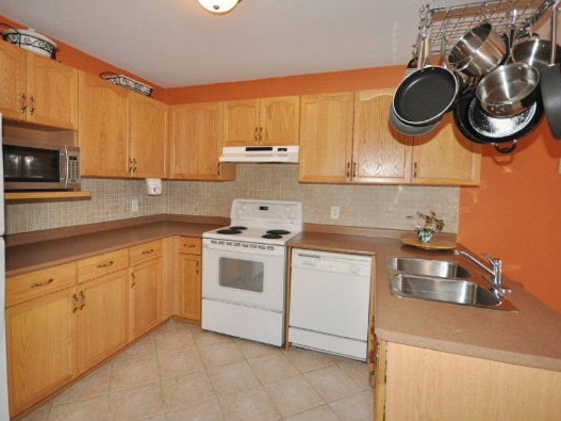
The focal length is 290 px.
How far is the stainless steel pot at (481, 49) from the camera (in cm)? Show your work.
Endpoints: (454, 69), (494, 29)
Actual size ≈ 24.9 cm
Apparent size = √((494 - 454)² + (69 - 29)²) = 57 px
Distance = focal length · actual size / apparent size = 290 · 24.9 / 57 = 126.7 cm
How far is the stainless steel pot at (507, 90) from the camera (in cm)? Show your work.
Endpoints: (475, 89), (538, 89)
Actual size ≈ 27.2 cm
Apparent size = 538 - 475 = 63 px
Distance = focal length · actual size / apparent size = 290 · 27.2 / 63 = 125.2 cm
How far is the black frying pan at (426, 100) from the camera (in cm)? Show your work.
Endpoints: (393, 96), (457, 96)
Actual size ≈ 31.0 cm
Apparent size = 457 - 393 = 64 px
Distance = focal length · actual size / apparent size = 290 · 31.0 / 64 = 140.5 cm
